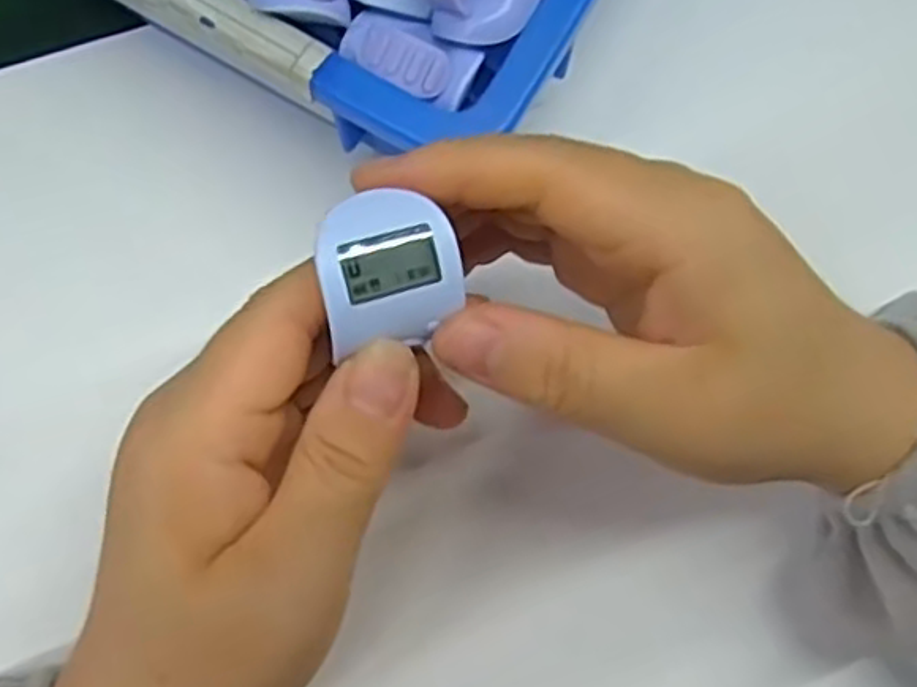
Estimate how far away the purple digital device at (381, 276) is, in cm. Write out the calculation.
Endpoints: (394, 188), (394, 341)
Actual span ≈ 3.4 cm
Apparent span = 341 − 188 = 153 px
Focal length ≈ 930 px
Distance = focal length × actual span / apparent span = 930 × 3.4 / 153 = 20.7 cm
